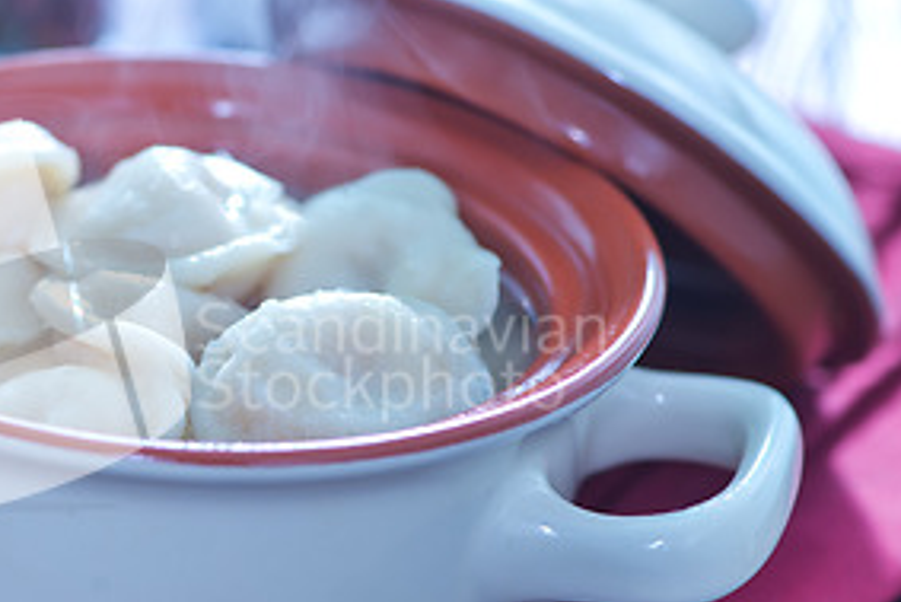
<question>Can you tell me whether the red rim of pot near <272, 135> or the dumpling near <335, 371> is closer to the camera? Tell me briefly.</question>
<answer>Looks like the dumpling.</answer>
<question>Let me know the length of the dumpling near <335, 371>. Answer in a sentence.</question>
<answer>It's 1.6 in long.</answer>
